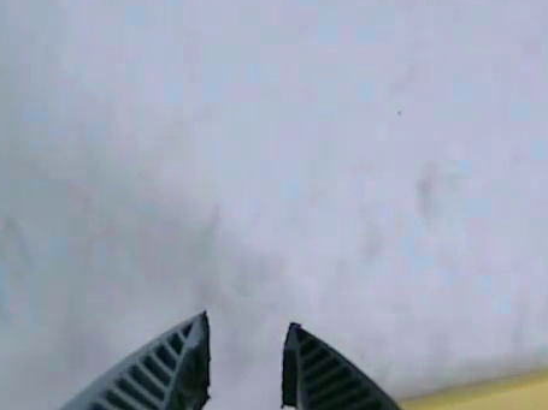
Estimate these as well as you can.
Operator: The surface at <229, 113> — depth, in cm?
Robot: 14.5
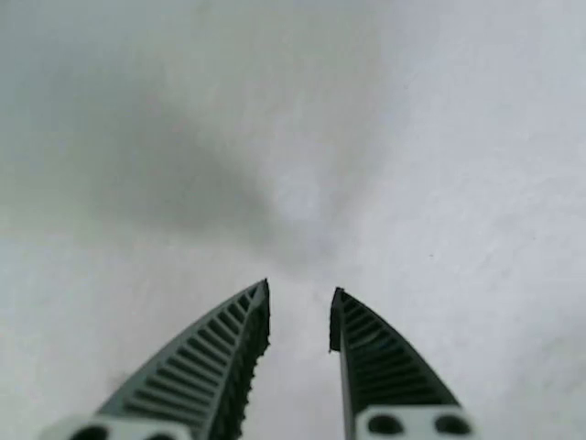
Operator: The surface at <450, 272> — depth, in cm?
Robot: 14.1
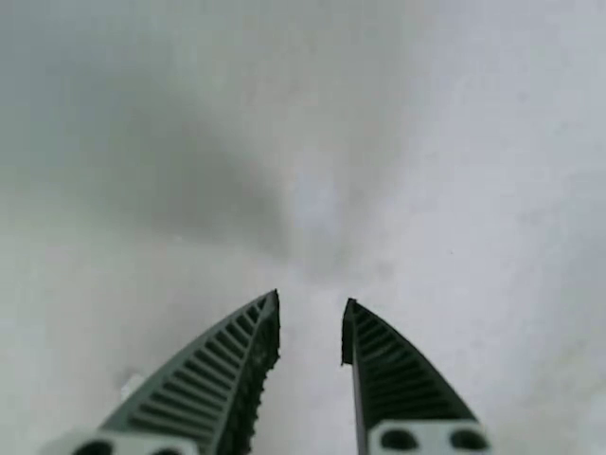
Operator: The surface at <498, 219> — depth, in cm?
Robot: 13.8
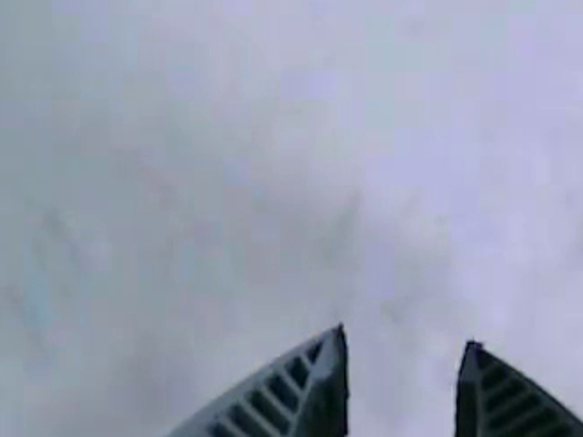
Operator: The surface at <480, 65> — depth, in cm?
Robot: 14.4
